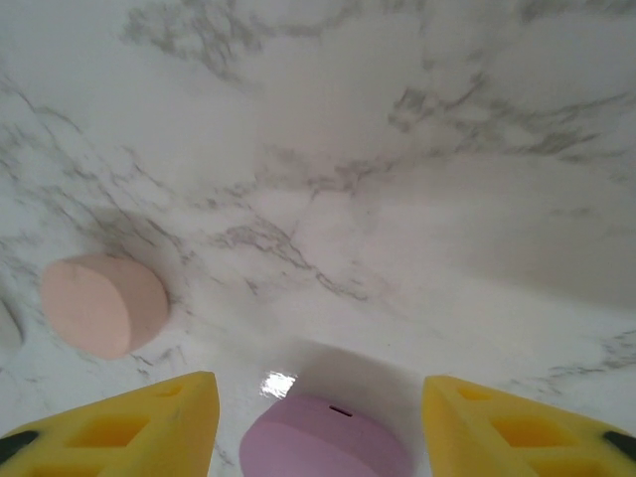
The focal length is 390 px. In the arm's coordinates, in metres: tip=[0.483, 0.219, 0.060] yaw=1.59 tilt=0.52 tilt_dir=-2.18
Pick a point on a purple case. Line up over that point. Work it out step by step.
Purple case: at (323, 444)
Where the gripper would land: (376, 327)
Offset right in the image ≈ -0.010 m
Offset up in the image ≈ -0.033 m
Image right, in the arm's axes = (cos(yaw), sin(yaw)) = (cos(1.59), sin(1.59)) = (-0.019, 1.000)
Image up, in the arm's axes = (-sin(yaw), cos(yaw)) = (-1.000, -0.019)
Move = offset right · image right + offset up · image up = -0.010 · (-0.019, 1.000) + (-0.033) · (-1.000, -0.019) = (0.033, -0.009) m
Target = tip + move = (0.483, 0.219) + (0.033, -0.009) = (0.516, 0.210) m
Distance to move = √(0.033² + (-0.009)²) = 0.034 m
Lined up to begin with (within 0.02 m)? 0.034 ≥ 0.02, so no
